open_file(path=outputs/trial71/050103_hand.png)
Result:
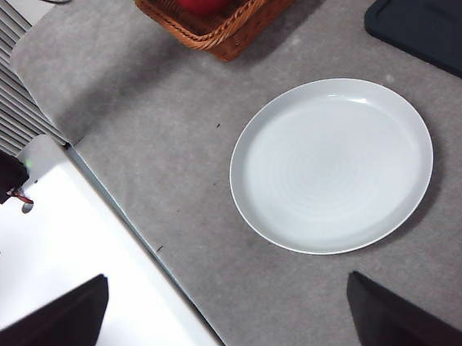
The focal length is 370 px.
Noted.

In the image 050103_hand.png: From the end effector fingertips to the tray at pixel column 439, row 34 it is 377 millimetres.
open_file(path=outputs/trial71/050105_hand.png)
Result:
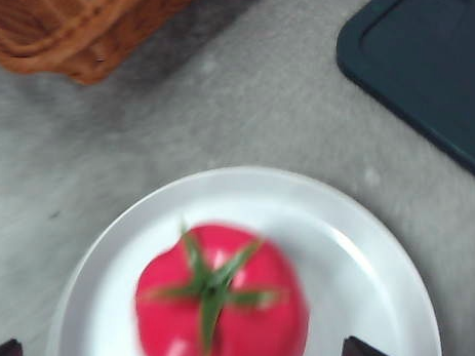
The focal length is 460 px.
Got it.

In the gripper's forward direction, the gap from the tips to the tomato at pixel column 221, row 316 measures 53 millimetres.
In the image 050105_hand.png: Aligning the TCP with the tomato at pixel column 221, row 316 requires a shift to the right.
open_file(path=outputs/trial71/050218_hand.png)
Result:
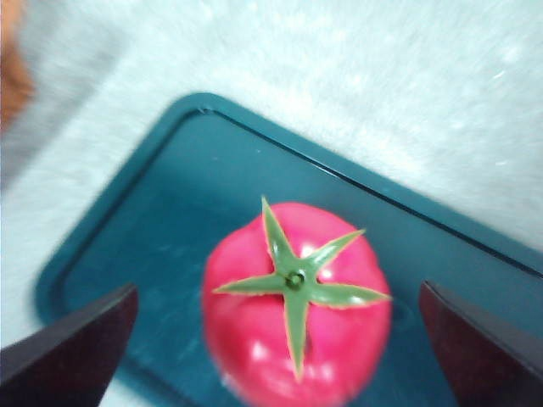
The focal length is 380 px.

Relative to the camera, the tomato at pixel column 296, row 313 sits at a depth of 128 millimetres.
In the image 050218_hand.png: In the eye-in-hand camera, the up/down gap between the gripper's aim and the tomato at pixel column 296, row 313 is 9 millimetres down.
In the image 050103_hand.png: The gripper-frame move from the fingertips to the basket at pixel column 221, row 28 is 7 millimetres to the left, 96 millimetres up and 342 millimetres forward.
